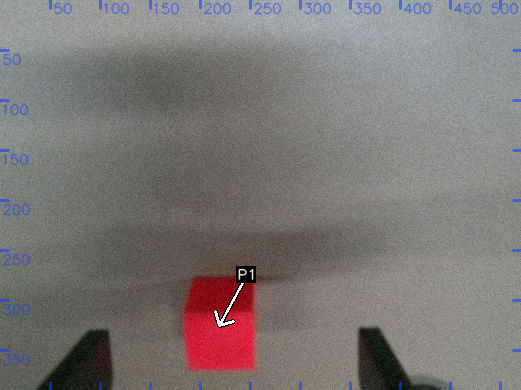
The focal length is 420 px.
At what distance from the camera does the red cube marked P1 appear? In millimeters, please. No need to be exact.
Around 208 millimeters

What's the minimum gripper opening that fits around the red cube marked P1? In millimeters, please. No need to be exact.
Around 36 millimeters

